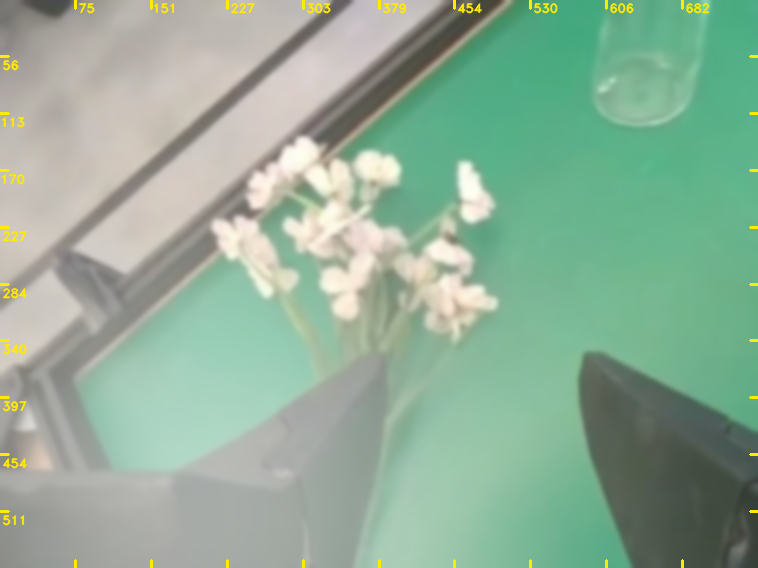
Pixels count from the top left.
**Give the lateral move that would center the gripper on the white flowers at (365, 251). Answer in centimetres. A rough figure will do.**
4 centimetres left

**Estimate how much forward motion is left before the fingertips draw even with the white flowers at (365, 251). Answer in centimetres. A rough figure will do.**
around 19 centimetres

